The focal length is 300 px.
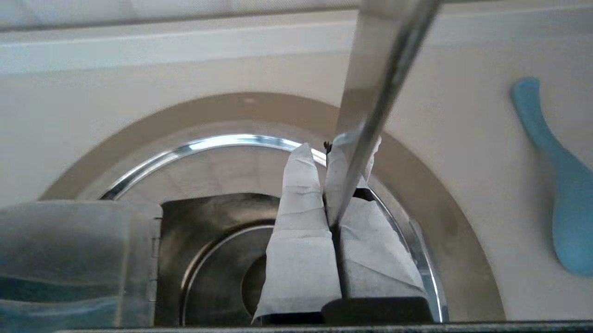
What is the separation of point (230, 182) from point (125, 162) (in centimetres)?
7.4

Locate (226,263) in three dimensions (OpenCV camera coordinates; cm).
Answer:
(-4.5, 6.0, 18.4)

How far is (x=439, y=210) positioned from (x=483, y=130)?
0.076 metres

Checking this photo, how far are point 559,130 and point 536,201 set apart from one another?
6.6 centimetres

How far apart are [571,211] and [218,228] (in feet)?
0.751

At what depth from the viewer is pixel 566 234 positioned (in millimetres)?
188

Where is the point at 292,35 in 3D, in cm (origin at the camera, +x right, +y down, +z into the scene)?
(-0.5, -10.2, 23.1)

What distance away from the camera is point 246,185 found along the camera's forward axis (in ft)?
0.667

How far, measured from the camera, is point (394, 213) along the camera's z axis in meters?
0.196

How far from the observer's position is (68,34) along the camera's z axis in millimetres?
223

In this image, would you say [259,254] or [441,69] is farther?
[441,69]

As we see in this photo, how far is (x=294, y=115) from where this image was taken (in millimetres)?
221

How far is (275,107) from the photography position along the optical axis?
8.79 inches

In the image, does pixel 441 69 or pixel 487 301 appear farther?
pixel 441 69

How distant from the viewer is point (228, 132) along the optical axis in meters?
0.214

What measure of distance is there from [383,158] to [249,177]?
0.095 metres

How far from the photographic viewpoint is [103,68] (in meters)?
0.242

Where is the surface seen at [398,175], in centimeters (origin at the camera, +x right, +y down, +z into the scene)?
(6.9, 0.6, 20.7)

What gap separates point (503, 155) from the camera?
0.216m

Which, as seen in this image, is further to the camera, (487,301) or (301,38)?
(301,38)

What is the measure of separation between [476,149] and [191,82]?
0.223 m
